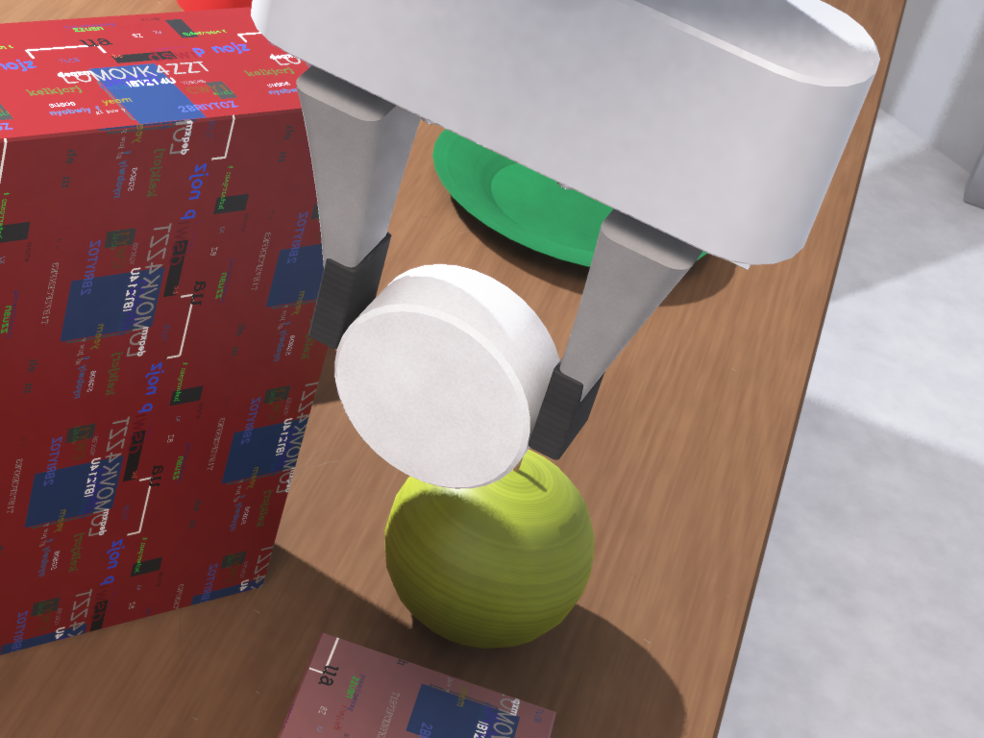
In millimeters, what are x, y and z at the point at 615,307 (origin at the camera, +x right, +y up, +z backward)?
(28, 14, -483)

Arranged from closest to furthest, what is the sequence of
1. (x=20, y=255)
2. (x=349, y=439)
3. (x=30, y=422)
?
(x=20, y=255)
(x=30, y=422)
(x=349, y=439)

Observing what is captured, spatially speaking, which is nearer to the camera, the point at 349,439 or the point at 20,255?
the point at 20,255

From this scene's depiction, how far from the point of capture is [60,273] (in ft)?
2.106

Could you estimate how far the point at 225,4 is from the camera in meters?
1.144

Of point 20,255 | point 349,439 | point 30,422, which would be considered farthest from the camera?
point 349,439

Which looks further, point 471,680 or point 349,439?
point 349,439

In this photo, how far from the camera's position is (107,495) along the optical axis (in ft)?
2.340

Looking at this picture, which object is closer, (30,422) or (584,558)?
(30,422)

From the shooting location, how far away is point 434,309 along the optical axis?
510mm

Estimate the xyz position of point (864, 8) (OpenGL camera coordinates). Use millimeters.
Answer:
(246, 238, -1425)

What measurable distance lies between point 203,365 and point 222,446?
4.1 centimetres

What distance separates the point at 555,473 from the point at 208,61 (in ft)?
0.682

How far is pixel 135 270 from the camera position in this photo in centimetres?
65.9

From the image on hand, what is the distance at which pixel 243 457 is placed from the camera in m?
0.743

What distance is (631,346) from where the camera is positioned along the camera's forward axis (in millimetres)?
1001

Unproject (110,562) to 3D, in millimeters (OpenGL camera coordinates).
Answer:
(-130, -66, -735)

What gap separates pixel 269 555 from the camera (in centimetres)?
78.5

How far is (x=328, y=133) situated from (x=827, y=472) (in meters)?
2.115

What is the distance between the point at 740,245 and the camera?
457 mm

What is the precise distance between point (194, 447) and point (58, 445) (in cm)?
5.5

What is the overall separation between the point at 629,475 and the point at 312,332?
0.403 m

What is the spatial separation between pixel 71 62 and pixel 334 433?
0.273m
